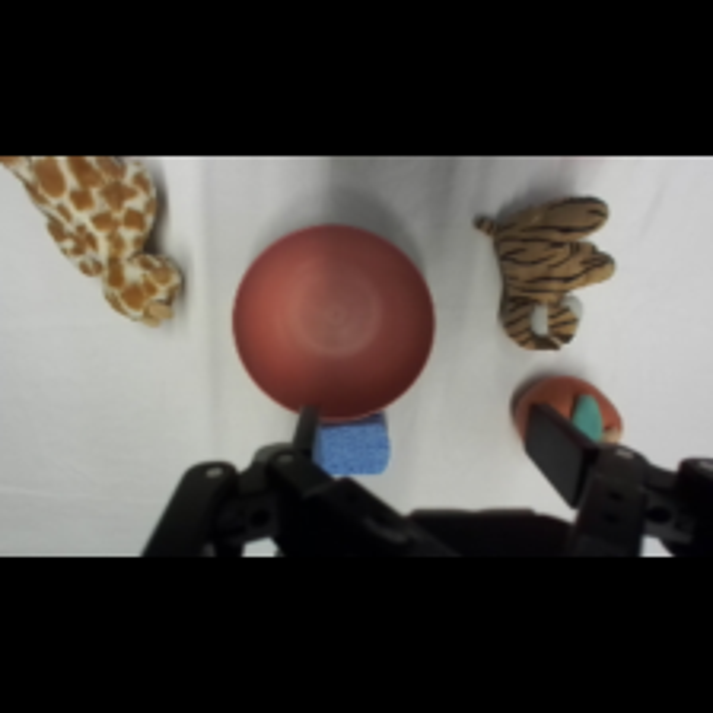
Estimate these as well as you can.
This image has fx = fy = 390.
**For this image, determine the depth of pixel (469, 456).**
~44.0 cm

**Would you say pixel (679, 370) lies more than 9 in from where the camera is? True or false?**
true

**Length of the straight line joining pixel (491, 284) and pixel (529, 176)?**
~10.0 cm

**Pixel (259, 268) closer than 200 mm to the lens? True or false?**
false

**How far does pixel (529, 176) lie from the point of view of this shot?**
~34.9 cm

